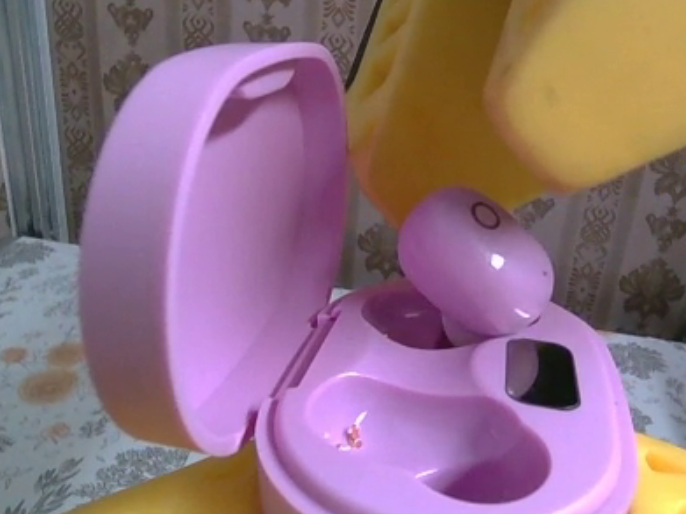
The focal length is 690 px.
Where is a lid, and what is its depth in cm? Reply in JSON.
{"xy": [213, 223], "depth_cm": 7.4}
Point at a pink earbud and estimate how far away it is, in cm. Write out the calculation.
Pixel: (471, 258)
Opposite edges: (430, 197), (521, 329)
Size in pixels = sqrt((521 - 430)^2 + (329 - 197)^2) = 160 px
Actual size: about 2.0 cm
Depth = focal length * actual size / size in pixels = 690 * 2.0 / 160 = 8.6 cm
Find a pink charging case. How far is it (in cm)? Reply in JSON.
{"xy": [374, 427], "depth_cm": 7.4}
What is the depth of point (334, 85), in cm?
9.0
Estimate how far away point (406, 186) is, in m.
0.103
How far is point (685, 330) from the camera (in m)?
0.731
